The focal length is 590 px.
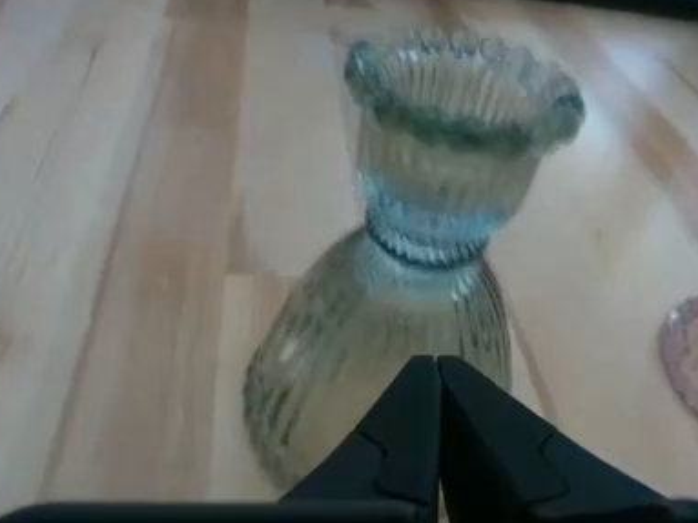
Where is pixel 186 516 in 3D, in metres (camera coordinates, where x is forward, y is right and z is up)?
(0.035, -0.010, -0.015)

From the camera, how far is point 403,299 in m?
0.123

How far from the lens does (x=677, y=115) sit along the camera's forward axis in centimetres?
32.7

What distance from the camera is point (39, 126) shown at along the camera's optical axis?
0.239 metres

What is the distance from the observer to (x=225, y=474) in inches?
5.51

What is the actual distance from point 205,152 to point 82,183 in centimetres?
4.7

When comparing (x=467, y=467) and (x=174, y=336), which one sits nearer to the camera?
(x=467, y=467)

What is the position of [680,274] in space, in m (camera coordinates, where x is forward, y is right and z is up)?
(0.219, 0.128, -0.005)

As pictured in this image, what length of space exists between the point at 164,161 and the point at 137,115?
0.120 feet

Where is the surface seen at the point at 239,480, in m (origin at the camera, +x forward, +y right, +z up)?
(0.139, -0.026, -0.052)

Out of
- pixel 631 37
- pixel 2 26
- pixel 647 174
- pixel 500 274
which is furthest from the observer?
pixel 631 37

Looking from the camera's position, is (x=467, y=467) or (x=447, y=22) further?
(x=447, y=22)

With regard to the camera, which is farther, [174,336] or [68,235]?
[68,235]

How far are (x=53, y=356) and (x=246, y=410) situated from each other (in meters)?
0.054

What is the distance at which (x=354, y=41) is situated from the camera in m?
0.343

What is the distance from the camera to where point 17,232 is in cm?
19.4

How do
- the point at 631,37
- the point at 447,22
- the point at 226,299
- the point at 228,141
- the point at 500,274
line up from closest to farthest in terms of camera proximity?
the point at 226,299 → the point at 500,274 → the point at 228,141 → the point at 447,22 → the point at 631,37

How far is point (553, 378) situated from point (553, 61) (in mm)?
255

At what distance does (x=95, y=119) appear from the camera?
249 mm

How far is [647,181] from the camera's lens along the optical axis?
269mm

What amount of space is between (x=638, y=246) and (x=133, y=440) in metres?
0.195

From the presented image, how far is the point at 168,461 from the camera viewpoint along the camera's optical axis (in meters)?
0.141

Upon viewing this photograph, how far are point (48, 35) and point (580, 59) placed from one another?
0.303m
